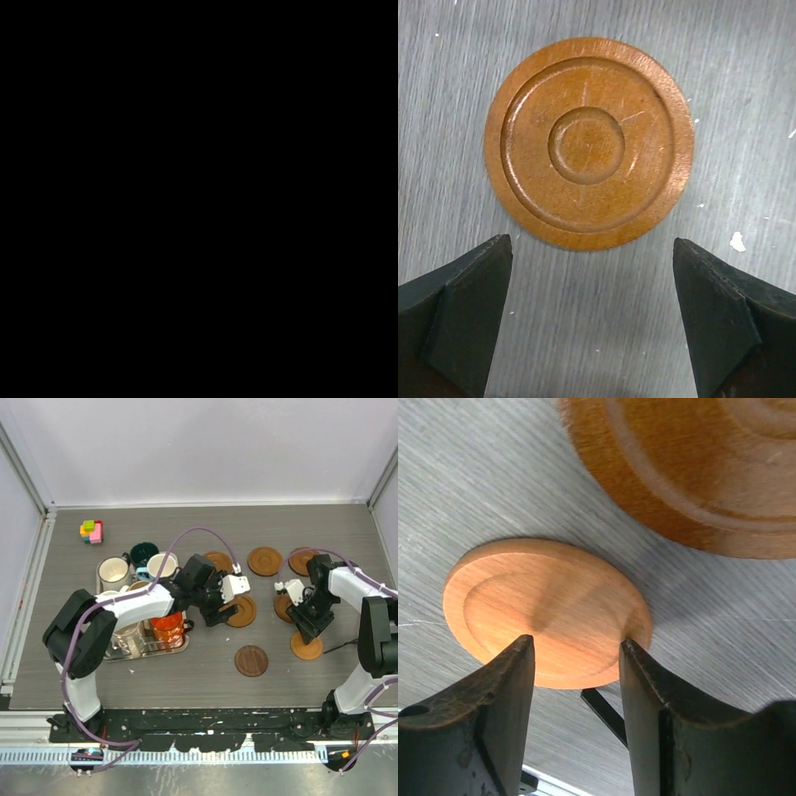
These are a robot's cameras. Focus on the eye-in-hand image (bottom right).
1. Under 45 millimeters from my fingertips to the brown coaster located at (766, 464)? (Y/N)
N
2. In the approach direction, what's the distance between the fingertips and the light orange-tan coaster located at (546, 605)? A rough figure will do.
Around 8 millimeters
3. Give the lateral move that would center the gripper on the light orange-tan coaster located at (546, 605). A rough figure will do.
Left 11 millimeters
